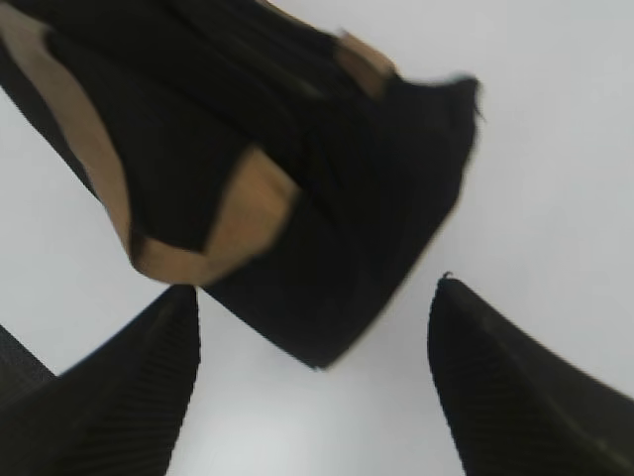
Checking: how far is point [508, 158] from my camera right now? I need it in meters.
0.386m
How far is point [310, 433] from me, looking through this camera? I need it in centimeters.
34.6cm
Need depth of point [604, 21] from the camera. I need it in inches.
16.0in
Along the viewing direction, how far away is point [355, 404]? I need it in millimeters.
350mm
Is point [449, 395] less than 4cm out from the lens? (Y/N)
N
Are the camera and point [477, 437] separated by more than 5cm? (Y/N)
Y
